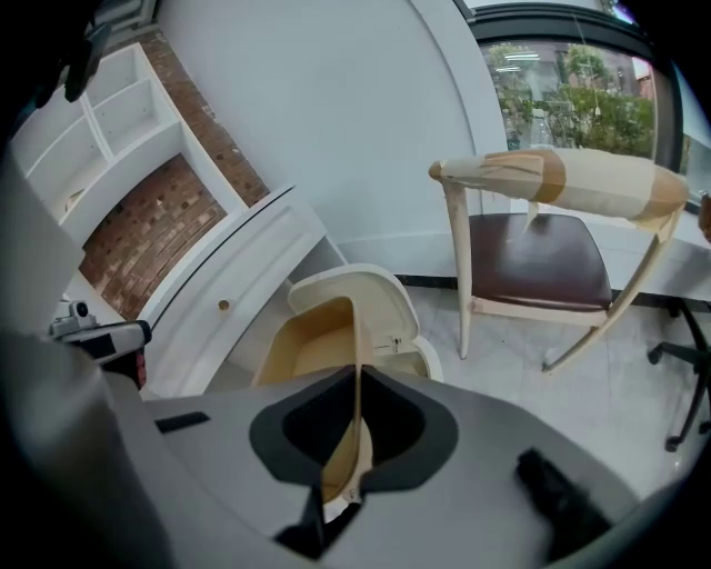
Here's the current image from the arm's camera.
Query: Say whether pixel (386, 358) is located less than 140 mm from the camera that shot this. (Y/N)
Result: N.
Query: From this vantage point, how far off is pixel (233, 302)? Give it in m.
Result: 0.285 m.
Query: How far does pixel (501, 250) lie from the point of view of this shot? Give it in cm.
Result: 33.3 cm.
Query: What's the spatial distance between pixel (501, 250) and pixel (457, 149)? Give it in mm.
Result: 322 mm.
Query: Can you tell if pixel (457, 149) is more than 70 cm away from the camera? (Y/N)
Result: N.
